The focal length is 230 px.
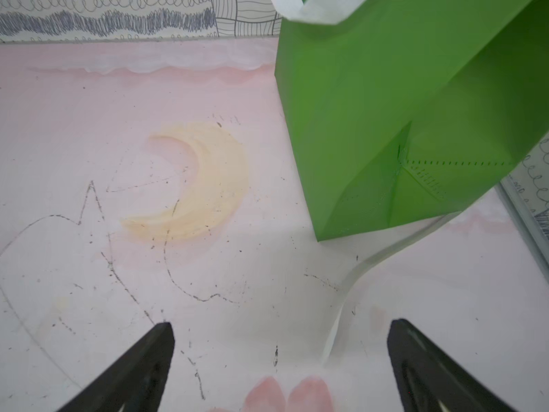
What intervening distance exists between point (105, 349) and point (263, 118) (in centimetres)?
27.1

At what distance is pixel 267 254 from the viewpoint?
0.220 meters

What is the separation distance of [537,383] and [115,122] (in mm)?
481

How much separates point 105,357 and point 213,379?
8.7 centimetres

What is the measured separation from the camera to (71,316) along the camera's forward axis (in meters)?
0.199

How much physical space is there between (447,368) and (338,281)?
0.469 feet

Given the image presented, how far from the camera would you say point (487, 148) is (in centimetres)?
15.9

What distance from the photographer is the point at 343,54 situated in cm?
14.8

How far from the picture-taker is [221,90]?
1.078ft

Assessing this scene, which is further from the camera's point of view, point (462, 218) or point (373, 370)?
point (462, 218)

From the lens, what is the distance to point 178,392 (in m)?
0.174

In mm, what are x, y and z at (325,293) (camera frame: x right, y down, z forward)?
(45, 71, 203)

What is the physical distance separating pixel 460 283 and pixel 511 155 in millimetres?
108

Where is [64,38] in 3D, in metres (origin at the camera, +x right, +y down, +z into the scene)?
(-0.378, -0.281, 0.415)

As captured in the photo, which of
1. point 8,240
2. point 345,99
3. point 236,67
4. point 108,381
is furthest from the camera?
point 236,67

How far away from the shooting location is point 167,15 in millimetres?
391

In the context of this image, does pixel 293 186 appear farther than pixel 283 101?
No

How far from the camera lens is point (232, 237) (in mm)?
228

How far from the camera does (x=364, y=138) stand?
13.0 centimetres

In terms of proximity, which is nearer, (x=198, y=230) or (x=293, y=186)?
(x=198, y=230)

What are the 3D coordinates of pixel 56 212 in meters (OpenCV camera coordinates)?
(-0.226, 0.006, 0.244)

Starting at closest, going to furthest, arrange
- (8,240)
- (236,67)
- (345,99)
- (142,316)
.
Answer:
(345,99), (142,316), (8,240), (236,67)

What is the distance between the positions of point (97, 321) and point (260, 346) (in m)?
0.138
